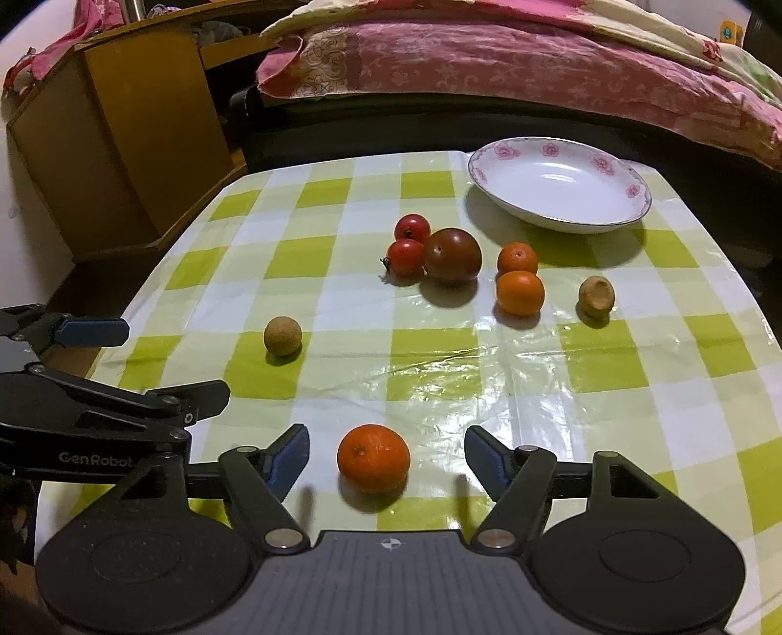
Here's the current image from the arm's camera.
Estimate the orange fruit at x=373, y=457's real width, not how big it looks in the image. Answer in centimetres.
3.5 cm
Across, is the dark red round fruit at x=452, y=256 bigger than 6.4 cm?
No
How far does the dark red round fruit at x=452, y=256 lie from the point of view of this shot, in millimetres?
240 mm
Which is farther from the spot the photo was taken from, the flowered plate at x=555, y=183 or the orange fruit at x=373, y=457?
The flowered plate
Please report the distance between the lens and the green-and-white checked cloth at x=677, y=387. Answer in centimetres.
18.4 cm
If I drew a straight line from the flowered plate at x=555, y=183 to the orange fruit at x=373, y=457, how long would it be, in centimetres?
33.4 cm
